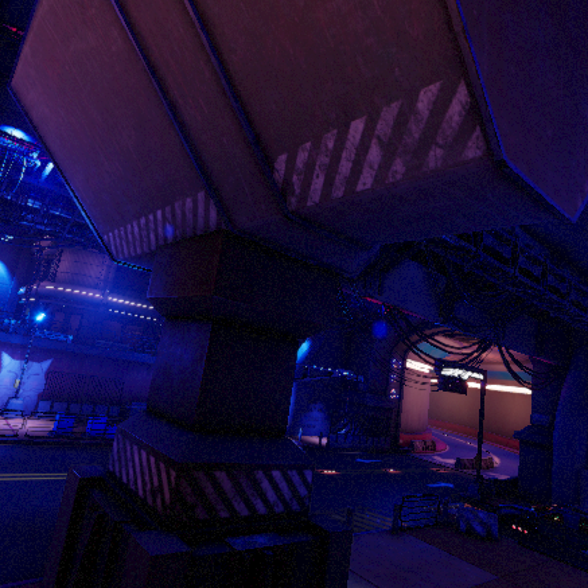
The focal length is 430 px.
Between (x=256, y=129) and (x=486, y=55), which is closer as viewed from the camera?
(x=486, y=55)

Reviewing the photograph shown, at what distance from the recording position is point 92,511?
7274mm

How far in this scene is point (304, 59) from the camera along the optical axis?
14.9 feet

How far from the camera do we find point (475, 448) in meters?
55.5

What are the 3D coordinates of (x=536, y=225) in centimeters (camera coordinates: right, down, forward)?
(982, -287, 1842)

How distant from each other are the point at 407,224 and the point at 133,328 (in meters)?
34.4

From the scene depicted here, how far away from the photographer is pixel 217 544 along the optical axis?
6718 millimetres

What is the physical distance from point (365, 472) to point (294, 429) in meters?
10.3

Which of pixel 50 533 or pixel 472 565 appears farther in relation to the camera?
pixel 472 565

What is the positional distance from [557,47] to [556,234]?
16381 mm

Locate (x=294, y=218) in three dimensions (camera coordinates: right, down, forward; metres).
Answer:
(-0.03, -1.08, 6.04)

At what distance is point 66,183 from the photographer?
10.5 metres

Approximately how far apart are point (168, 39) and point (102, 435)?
896 inches

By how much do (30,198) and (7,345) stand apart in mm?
9774

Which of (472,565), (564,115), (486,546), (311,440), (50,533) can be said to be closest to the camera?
(564,115)

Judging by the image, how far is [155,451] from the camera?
23.6ft

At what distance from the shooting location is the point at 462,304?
20.2 meters

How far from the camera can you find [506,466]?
44.4 metres

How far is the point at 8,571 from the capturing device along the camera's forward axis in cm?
967

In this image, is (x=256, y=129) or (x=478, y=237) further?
(x=478, y=237)

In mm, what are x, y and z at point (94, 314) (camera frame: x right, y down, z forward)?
(-16181, 1578, 33633)

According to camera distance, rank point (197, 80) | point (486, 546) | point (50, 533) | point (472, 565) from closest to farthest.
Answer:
point (197, 80), point (50, 533), point (472, 565), point (486, 546)

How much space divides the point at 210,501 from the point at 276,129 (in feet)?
18.7
